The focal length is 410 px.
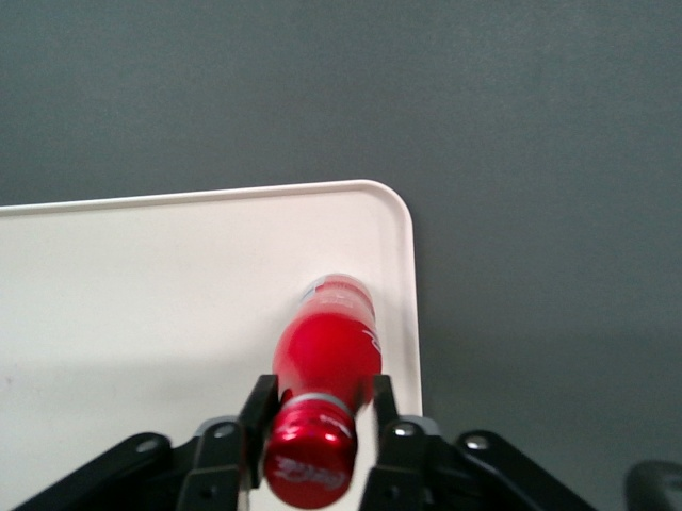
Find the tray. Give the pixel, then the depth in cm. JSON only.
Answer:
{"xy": [160, 277], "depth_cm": 29.8}

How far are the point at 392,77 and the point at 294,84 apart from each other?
6.8 centimetres

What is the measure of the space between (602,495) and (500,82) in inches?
12.79

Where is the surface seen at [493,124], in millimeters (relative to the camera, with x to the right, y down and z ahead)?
(103, -93, 286)

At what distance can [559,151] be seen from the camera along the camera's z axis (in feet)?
0.94

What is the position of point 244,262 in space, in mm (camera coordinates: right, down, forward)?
(-73, 5, 296)

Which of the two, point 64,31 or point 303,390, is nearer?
point 303,390

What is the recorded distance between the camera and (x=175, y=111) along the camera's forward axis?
285 mm

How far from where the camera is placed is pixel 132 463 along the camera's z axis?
0.317 feet

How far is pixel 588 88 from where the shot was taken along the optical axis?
283 mm

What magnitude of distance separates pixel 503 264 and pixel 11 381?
14.91 inches

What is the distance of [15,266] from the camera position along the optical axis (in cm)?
29.8

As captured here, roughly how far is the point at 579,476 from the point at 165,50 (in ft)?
1.44

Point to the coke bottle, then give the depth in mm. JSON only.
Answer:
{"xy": [325, 367], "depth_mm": 148}

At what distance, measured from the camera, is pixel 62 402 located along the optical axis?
0.31 metres

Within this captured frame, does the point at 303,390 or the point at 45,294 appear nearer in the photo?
the point at 303,390

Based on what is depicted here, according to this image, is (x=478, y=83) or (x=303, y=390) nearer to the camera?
(x=303, y=390)

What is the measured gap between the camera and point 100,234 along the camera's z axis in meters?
0.29

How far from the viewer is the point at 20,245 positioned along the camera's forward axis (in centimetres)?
29.6
